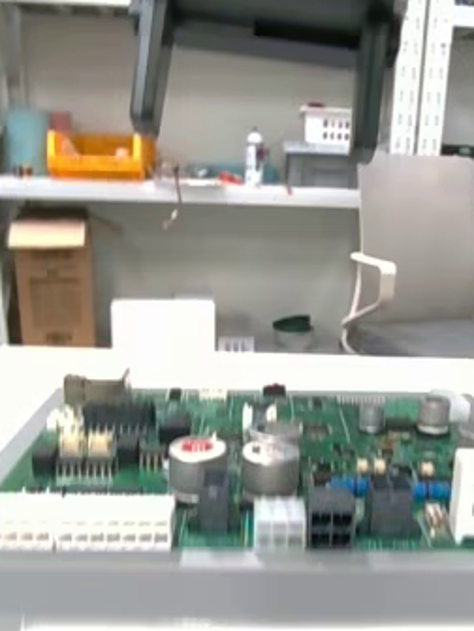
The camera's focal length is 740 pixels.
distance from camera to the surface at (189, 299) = 2.65 meters
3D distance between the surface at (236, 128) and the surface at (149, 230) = 0.52 meters
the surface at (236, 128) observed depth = 3.00 meters
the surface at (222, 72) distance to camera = 2.96 meters
